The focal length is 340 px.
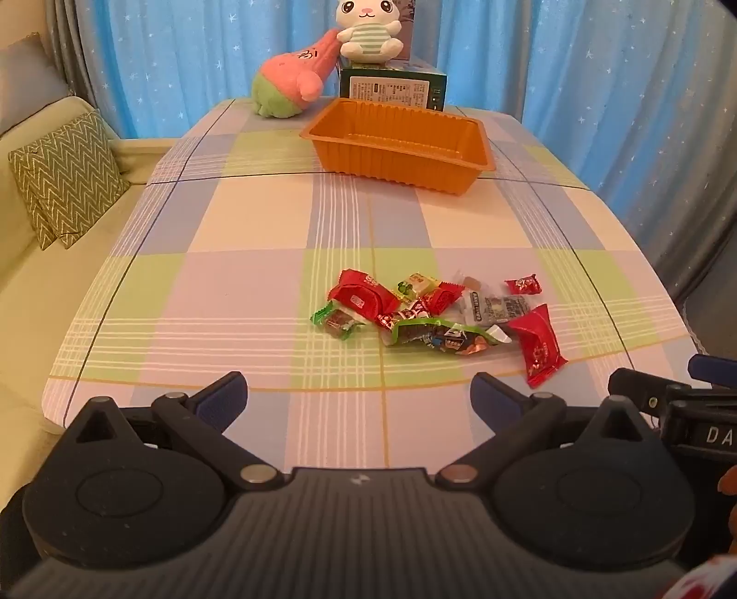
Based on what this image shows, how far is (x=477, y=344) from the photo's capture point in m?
0.294

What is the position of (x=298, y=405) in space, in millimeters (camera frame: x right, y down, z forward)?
(-50, 93, 267)

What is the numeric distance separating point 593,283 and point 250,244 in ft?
1.448

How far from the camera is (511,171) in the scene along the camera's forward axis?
1.827 ft

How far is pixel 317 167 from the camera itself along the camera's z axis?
51.2 centimetres

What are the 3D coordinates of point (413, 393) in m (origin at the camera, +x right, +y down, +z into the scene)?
(0.046, 0.086, 0.279)

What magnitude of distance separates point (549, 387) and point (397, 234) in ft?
0.817

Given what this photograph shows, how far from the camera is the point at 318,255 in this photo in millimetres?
384

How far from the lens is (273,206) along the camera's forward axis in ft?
1.448

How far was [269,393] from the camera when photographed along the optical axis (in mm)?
272

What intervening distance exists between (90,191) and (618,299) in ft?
4.678

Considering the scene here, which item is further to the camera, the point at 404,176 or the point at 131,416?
the point at 404,176

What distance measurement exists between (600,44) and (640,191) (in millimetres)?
552

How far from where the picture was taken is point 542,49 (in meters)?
0.668

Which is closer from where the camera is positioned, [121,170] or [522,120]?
[522,120]

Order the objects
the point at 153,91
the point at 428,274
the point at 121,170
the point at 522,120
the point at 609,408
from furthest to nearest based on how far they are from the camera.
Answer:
the point at 121,170 → the point at 153,91 → the point at 522,120 → the point at 428,274 → the point at 609,408

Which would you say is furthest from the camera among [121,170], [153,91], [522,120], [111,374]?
[121,170]

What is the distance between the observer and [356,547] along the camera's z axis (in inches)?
1.65

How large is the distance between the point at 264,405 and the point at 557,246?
420 mm

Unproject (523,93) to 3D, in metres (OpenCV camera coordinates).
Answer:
(0.444, -0.534, 0.738)

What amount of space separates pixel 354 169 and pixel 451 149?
217 mm

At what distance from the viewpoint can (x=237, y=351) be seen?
0.296m
